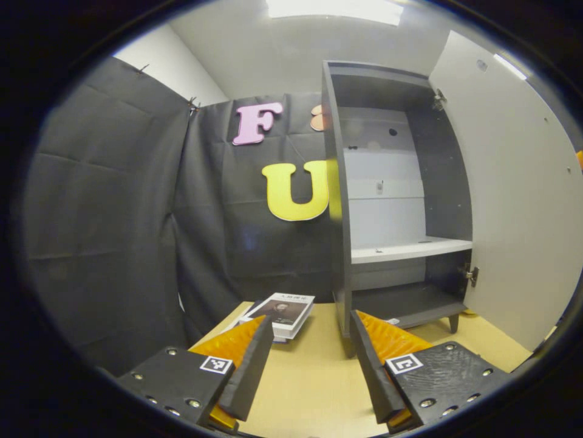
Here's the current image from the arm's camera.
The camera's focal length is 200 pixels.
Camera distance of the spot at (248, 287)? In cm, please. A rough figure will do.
Its depth is about 25cm.

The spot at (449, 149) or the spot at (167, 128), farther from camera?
Probably the spot at (167, 128).

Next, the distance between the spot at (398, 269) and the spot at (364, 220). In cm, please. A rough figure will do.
The distance is about 7cm.

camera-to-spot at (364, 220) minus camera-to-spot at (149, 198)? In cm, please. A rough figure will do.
Just about -3cm.

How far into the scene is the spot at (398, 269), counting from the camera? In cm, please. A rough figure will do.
It's 17cm away.

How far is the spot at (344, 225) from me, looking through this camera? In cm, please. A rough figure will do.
Around 10cm.

